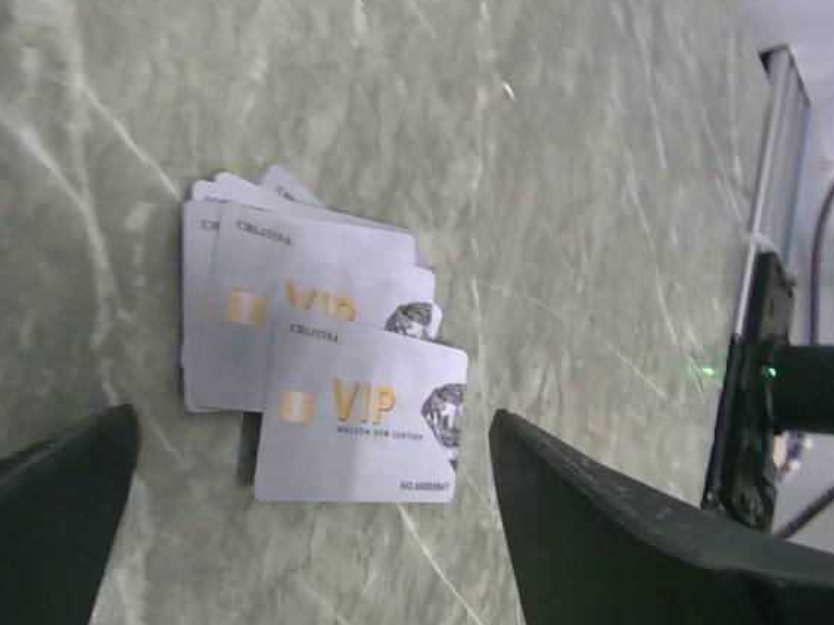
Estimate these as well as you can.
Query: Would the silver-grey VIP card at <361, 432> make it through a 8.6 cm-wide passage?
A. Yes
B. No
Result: A
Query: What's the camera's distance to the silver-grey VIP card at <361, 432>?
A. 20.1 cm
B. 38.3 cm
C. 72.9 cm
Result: A
